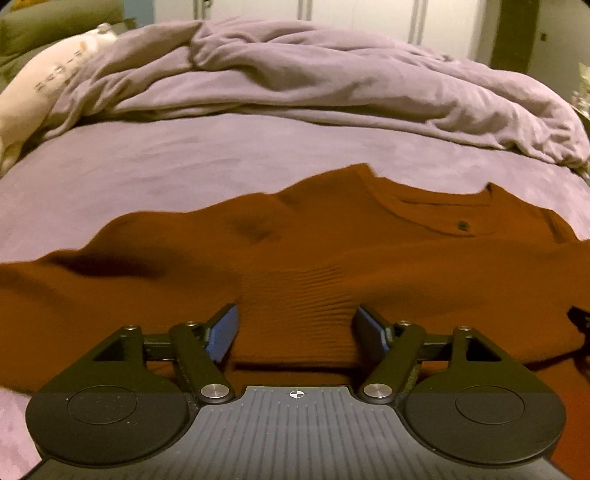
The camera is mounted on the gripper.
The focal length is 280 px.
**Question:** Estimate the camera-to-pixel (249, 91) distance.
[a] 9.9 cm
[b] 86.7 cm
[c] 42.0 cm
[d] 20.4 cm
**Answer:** [c]

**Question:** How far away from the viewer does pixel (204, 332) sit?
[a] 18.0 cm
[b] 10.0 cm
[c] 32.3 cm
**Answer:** [b]

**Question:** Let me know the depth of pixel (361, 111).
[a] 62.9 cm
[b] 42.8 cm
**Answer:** [b]

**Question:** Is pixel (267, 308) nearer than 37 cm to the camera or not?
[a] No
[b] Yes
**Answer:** [b]

